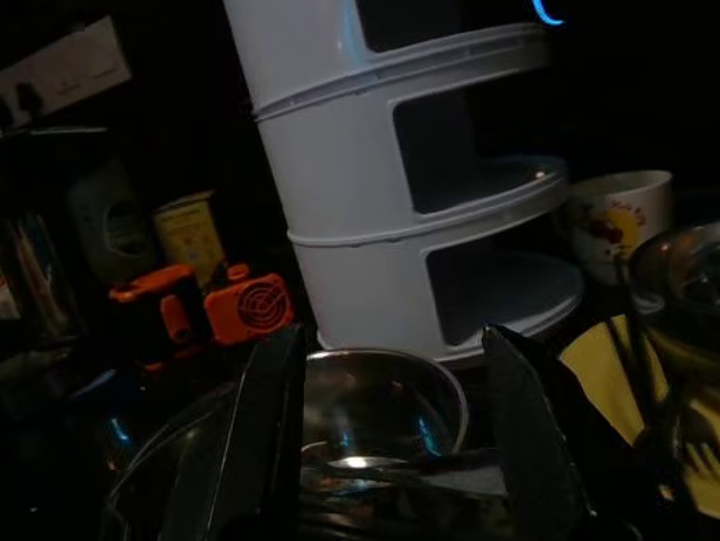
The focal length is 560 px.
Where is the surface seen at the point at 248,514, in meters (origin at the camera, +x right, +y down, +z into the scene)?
(-0.013, 0.028, 0.065)

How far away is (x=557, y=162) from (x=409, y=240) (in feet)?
0.48

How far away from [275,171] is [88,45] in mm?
464

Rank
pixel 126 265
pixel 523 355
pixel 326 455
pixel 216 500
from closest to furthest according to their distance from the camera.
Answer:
pixel 216 500 → pixel 523 355 → pixel 326 455 → pixel 126 265

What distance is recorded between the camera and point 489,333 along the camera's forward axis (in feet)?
0.37

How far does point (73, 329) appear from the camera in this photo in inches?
22.49

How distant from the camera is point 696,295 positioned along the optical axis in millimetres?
292

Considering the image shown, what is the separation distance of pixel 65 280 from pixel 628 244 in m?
0.53

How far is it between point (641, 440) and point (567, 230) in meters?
0.27

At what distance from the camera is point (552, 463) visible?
0.249ft

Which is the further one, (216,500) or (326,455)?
(326,455)

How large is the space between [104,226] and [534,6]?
1.593ft

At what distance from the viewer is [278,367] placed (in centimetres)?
8.8

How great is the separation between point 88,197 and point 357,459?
0.46 m

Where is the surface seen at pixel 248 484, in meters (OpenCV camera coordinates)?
(-0.014, 0.026, 0.068)

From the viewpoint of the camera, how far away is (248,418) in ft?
0.25

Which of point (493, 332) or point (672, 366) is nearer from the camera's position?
point (493, 332)

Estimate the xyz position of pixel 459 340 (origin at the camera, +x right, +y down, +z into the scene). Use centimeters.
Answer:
(7.1, 4.9, 39.8)

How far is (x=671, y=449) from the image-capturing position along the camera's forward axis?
24.3 cm

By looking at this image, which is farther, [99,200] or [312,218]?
[99,200]

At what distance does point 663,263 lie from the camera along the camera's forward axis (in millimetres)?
307

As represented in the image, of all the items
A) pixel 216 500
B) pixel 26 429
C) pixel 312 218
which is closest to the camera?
pixel 216 500

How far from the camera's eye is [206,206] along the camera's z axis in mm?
639
